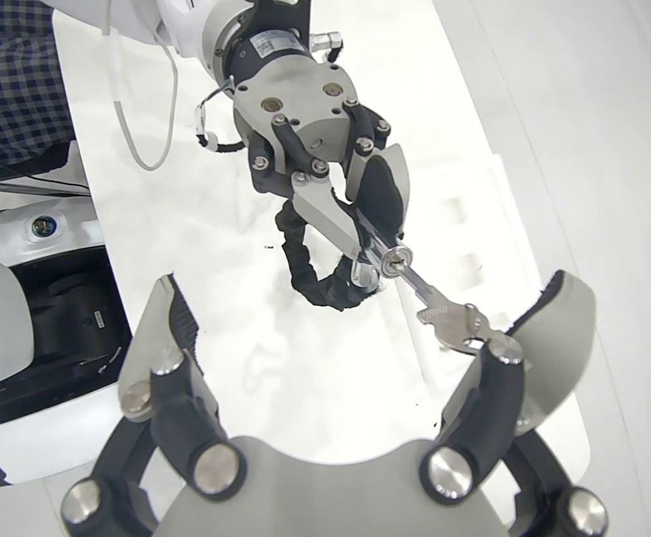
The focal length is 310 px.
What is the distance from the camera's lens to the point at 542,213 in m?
1.136

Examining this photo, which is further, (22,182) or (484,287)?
(22,182)

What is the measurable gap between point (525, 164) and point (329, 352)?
1.174 m

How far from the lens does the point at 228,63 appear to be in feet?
0.655

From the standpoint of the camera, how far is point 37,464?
2.145ft

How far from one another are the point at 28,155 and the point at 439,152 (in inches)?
27.93

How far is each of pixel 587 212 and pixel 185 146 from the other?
146.1cm

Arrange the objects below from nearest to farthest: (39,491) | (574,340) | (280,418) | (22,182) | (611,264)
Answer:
(574,340)
(280,418)
(22,182)
(39,491)
(611,264)

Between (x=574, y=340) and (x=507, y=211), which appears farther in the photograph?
(x=507, y=211)

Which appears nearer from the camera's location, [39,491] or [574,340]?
[574,340]

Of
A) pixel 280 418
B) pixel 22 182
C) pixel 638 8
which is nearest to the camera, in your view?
pixel 280 418

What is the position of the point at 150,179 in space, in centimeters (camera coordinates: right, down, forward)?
(-24.7, -12.4, 43.8)

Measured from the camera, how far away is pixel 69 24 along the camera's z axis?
43.7cm

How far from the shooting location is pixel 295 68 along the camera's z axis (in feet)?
0.608

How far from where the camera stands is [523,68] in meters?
1.162

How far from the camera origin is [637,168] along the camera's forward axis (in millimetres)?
1191

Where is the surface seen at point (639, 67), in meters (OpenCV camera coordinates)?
(1.502, -0.967, 1.225)

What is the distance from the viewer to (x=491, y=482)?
0.459 metres

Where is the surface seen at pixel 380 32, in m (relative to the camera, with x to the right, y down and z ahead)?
(0.087, -0.389, 0.478)

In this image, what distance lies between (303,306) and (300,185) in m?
0.298

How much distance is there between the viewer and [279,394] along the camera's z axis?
1.445 ft

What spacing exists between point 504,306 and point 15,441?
3.233 ft

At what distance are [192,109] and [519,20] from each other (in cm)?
151.0
